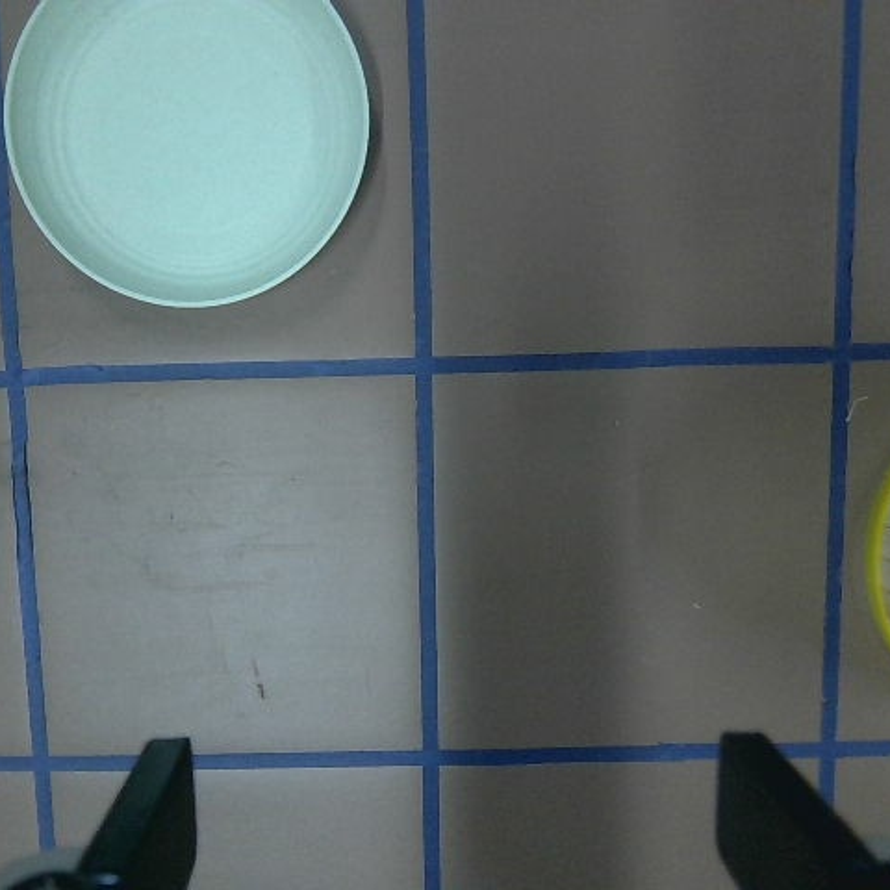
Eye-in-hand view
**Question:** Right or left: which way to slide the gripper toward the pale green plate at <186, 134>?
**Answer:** left

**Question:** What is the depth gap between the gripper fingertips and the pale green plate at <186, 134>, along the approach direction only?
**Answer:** 34.8 cm

